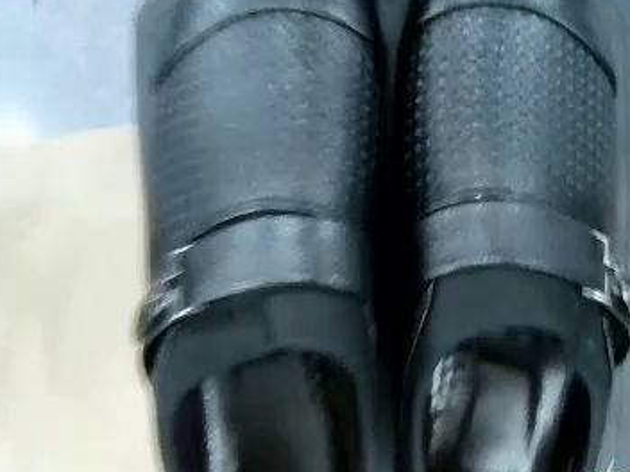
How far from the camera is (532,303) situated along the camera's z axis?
0.536ft

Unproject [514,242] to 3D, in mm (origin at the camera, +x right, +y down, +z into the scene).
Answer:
(54, 1, 170)

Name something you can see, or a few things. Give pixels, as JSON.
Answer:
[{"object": "shoes", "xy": [385, 238]}]

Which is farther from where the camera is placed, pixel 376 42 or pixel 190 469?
pixel 376 42

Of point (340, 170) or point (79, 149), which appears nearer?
point (340, 170)

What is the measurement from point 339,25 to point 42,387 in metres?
0.271

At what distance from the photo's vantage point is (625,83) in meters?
0.244

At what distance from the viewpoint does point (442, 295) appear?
0.170m

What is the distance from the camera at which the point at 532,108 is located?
0.186 m

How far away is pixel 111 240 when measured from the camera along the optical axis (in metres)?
0.362

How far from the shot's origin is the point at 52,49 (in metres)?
1.220

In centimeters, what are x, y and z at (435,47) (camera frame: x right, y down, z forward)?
(3.7, -6.1, 20.0)

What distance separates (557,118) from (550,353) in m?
0.072

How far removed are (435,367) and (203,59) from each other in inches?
4.71

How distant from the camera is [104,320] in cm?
35.5

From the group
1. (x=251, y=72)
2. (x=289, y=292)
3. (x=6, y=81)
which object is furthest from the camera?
(x=6, y=81)

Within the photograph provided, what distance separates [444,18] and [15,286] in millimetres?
289

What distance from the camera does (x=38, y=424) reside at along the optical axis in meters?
0.347
